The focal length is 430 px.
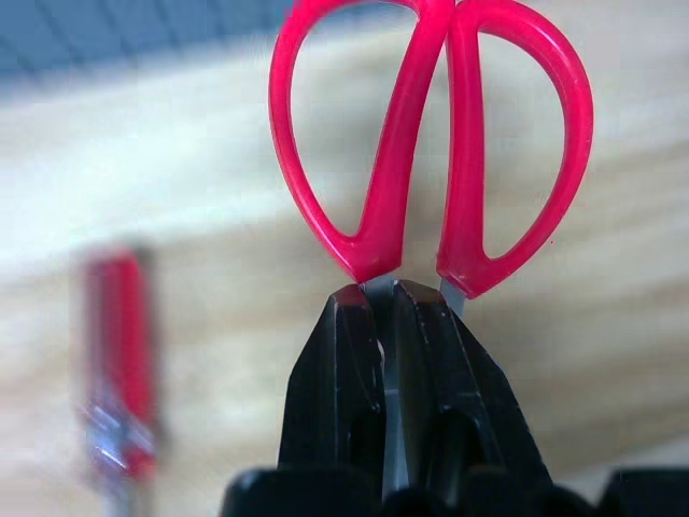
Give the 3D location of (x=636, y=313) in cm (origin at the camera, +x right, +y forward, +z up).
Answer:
(12.1, 17.4, -2.2)

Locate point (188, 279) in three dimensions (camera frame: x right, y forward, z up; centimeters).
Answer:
(-6.6, 18.0, -0.8)

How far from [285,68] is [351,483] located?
0.086 meters

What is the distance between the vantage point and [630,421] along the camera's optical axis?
0.161 m

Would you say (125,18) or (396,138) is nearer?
(396,138)

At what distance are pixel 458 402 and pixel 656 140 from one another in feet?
0.678

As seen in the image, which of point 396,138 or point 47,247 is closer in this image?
point 396,138

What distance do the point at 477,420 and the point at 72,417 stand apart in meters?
0.162

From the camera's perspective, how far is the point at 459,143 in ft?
0.325

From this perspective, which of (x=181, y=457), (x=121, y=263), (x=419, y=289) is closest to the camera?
(x=419, y=289)

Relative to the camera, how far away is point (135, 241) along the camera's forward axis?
0.186 meters

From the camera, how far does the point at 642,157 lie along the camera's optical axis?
199 mm

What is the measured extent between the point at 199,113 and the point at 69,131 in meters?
0.065

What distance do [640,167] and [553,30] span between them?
0.449 feet

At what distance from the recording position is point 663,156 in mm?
199

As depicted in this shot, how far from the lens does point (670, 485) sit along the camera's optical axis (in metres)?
0.048

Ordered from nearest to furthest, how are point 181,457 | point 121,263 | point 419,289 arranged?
point 419,289
point 181,457
point 121,263

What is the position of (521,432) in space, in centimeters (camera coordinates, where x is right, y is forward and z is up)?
(2.6, 6.3, -2.5)

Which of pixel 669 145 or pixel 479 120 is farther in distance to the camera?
pixel 669 145

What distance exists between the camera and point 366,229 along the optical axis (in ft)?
0.315

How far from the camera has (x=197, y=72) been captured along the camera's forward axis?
0.702ft

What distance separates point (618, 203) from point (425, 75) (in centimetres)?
14.2

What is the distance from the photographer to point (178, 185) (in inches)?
7.66
